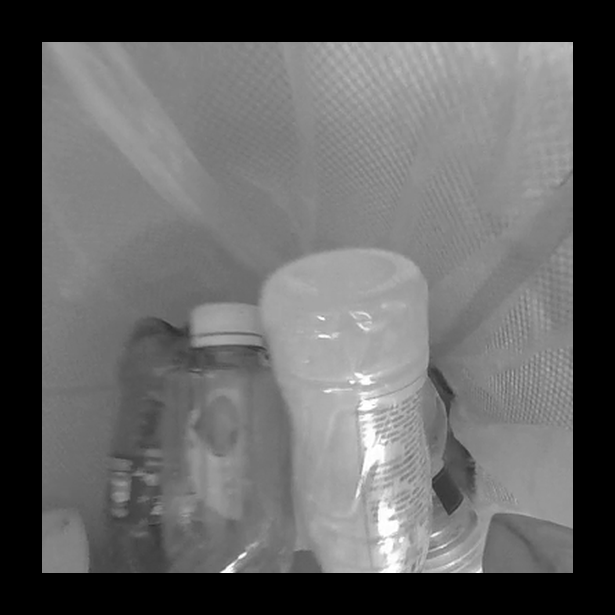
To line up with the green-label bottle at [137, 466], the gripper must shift left.
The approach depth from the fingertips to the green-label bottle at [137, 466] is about 5.1 inches.
